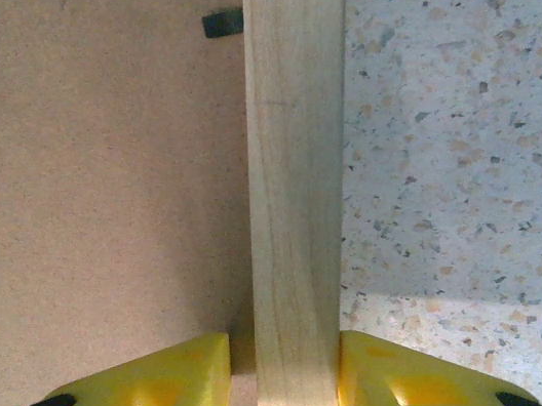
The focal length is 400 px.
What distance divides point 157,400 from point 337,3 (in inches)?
3.08

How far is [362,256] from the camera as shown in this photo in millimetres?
105

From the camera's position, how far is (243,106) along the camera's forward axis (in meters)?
0.098

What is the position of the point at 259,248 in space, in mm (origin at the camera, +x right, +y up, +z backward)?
(-2, -9, -83)

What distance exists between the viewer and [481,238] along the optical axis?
0.323 ft

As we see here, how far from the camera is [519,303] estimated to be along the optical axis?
10.1 cm

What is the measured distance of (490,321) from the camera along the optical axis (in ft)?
0.339

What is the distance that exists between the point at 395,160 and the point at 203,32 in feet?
0.182

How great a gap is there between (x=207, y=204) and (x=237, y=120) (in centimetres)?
2.3

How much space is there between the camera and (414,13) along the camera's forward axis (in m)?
0.089

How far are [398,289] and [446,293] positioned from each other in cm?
1.2

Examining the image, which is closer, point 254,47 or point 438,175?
point 254,47

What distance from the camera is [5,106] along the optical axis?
0.107m

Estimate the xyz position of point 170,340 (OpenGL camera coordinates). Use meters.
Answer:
(-0.029, -0.039, -0.115)

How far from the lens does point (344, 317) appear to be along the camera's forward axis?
109mm

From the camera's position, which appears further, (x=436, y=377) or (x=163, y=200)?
(x=163, y=200)

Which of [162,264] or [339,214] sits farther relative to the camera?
[162,264]
